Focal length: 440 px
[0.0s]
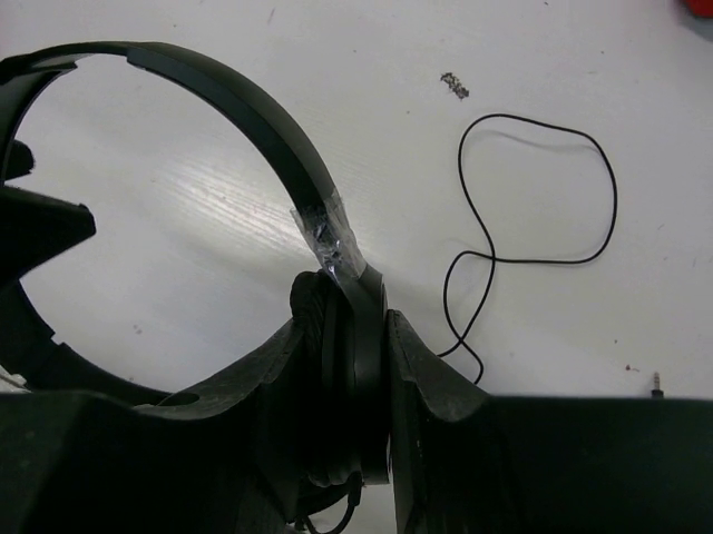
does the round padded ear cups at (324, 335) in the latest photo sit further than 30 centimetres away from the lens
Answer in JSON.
{"result": false}
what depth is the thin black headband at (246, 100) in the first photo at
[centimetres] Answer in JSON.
{"result_cm": 11.7}
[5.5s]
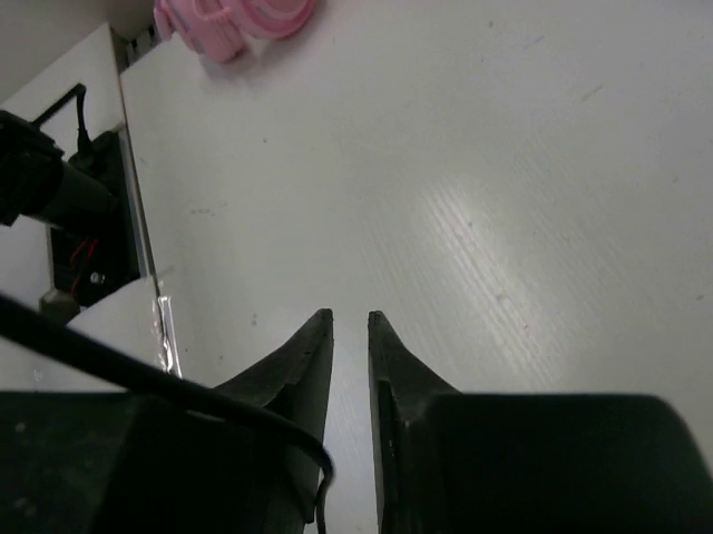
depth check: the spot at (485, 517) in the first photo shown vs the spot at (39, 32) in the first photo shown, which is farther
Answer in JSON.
{"result": "spot at (39, 32) in the first photo shown"}
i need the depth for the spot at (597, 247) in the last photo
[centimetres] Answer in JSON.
{"result_cm": 26.5}
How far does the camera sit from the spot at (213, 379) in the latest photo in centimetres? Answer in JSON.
{"result_cm": 34.0}
